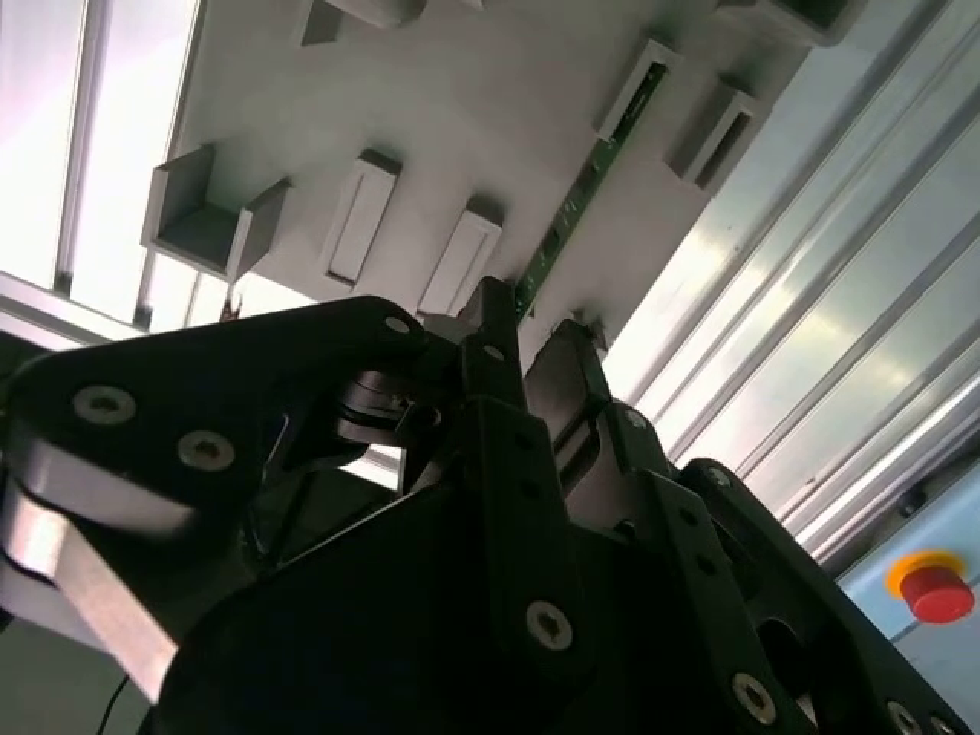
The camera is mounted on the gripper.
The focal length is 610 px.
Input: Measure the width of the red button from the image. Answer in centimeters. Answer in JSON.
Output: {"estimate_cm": 2.6}
